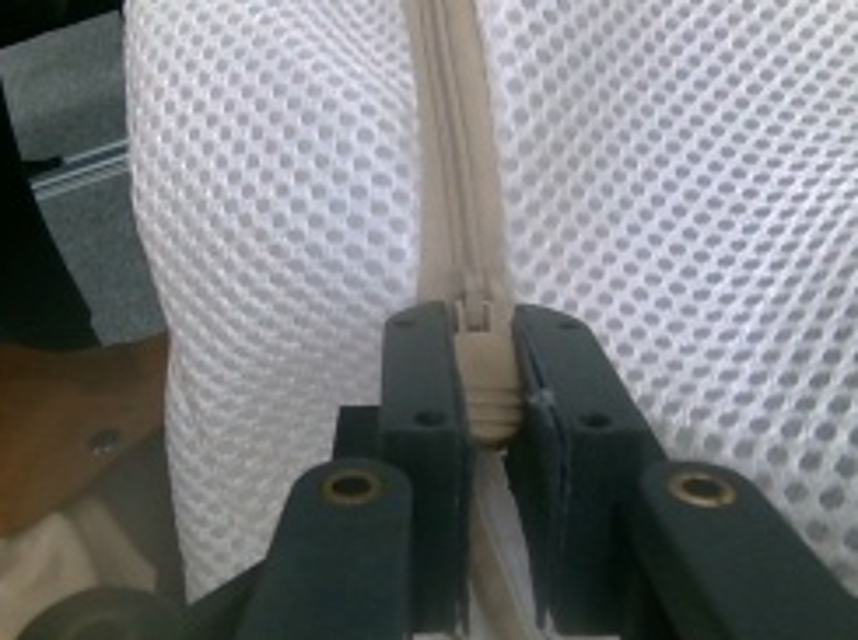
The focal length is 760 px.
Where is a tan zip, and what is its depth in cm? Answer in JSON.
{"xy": [460, 271], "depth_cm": 11.1}
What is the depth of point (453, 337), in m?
0.10
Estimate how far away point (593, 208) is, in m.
0.13
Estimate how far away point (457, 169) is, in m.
0.12
